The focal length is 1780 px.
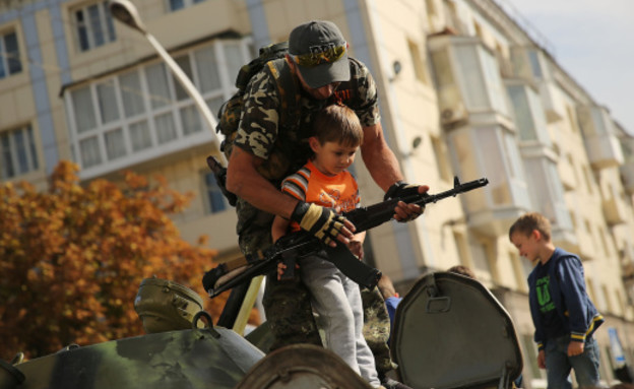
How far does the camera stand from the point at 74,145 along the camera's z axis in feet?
166

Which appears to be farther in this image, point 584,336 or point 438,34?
point 438,34

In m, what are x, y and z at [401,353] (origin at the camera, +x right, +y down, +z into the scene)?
(0.41, 0.78, 8.67)

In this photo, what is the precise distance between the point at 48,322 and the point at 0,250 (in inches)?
94.4

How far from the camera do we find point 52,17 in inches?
2052

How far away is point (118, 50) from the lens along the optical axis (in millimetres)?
50589

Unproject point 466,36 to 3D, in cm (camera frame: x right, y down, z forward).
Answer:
(454, -480, 5376)

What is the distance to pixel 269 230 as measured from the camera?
8540 mm

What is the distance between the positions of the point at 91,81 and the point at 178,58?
315 centimetres

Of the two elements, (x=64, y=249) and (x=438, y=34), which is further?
(x=438, y=34)

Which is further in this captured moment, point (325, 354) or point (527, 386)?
point (527, 386)

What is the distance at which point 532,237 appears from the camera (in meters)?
12.8

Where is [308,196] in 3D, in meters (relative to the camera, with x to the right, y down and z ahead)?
(-0.04, 0.01, 7.85)

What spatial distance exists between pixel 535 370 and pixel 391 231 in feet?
24.7

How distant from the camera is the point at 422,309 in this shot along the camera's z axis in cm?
863

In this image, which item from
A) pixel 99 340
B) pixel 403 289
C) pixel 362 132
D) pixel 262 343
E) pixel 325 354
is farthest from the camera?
pixel 403 289

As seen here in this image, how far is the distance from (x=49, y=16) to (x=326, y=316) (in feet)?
149

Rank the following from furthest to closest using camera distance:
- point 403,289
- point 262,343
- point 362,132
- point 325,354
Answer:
point 403,289 > point 262,343 > point 362,132 > point 325,354

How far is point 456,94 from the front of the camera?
5320 centimetres

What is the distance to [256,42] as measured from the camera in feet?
158

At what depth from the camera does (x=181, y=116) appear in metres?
48.6

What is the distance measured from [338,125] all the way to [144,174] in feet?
140

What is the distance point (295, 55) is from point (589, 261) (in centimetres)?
6665
